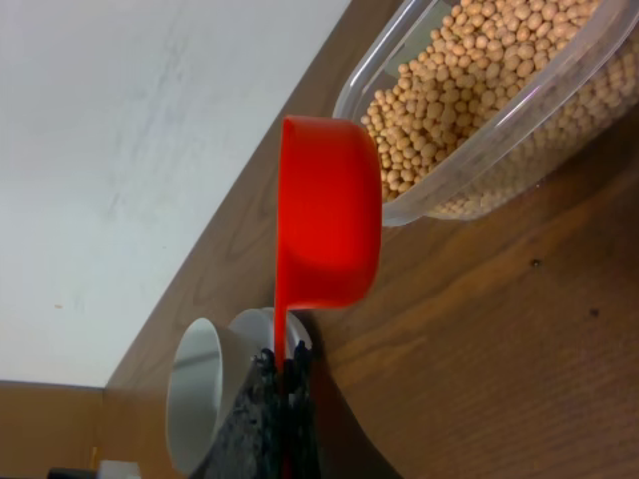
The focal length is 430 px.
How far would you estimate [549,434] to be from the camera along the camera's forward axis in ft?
0.679

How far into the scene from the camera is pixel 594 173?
8.60 inches

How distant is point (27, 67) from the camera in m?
0.427

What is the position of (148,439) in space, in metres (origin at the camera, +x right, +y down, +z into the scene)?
(-0.272, 0.319, 0.661)

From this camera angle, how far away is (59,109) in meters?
0.471

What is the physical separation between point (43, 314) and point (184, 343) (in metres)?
0.549

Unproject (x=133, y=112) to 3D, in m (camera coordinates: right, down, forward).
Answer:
(-0.222, -0.152, 0.495)

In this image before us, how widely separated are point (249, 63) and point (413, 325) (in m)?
0.350

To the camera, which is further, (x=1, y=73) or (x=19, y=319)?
(x=19, y=319)

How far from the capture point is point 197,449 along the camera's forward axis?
1.158 ft

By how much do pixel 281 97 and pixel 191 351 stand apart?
31.5 centimetres

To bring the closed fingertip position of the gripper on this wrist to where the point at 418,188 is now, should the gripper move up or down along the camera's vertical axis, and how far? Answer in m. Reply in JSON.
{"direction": "up", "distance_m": 0.058}

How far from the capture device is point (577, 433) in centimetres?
19.8

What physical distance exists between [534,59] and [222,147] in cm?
42.0

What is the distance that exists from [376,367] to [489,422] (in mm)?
87

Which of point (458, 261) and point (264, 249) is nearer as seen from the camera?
point (458, 261)

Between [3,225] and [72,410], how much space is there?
60.0 centimetres

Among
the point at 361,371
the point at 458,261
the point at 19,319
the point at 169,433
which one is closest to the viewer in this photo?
the point at 458,261

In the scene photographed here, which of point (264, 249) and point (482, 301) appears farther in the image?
point (264, 249)

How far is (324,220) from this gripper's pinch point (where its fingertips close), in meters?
0.041

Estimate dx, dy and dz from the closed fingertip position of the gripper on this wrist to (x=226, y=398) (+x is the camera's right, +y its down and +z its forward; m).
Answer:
(-0.055, 0.078, 0.206)

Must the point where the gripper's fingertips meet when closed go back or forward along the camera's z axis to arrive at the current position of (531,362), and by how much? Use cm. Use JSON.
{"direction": "forward", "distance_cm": 12.6}

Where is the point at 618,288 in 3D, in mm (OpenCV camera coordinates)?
(128, 21, 199)

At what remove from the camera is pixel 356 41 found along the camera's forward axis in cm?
42.8

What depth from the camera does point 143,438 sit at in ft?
2.261

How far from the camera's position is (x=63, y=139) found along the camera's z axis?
500mm

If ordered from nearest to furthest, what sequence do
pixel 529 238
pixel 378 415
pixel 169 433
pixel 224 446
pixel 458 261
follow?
1. pixel 224 446
2. pixel 529 238
3. pixel 458 261
4. pixel 378 415
5. pixel 169 433
